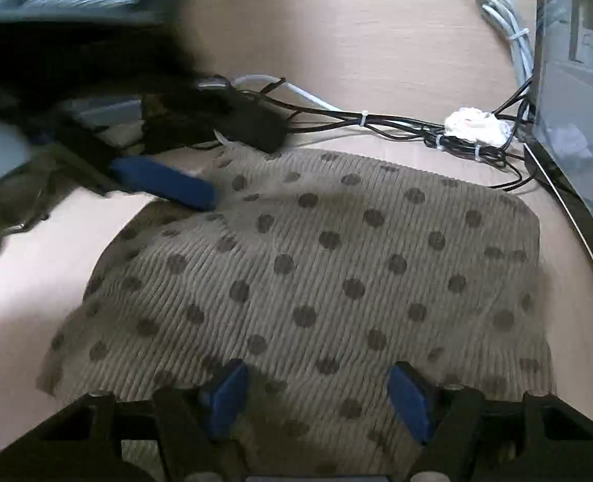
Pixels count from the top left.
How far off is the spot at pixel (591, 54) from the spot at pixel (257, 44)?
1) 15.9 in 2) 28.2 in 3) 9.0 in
1

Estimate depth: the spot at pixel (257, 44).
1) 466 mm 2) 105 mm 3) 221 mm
1

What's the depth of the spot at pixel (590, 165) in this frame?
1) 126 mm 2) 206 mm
2

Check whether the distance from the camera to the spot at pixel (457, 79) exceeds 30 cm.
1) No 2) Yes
2

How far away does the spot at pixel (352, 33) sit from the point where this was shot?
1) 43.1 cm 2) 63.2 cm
1

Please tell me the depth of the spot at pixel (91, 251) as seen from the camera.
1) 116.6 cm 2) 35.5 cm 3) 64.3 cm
2

